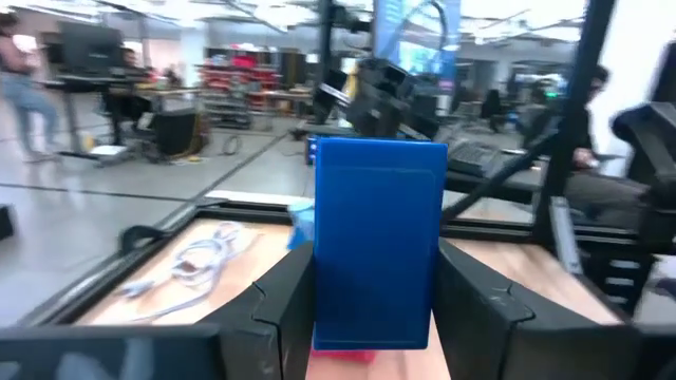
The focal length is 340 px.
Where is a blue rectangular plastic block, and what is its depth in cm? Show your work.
Location: (381, 175)
Endpoints: (375, 349), (382, 141)
Span in pixels = sqrt((382 - 375)**2 + (349 - 141)**2) = 208 px
True span ~ 5.7 cm
Depth = focal length * true span / span in pixels = 340 * 5.7 / 208 = 9.3 cm
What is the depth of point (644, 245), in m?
0.681
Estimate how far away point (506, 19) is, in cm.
430.9
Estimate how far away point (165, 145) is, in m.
3.923
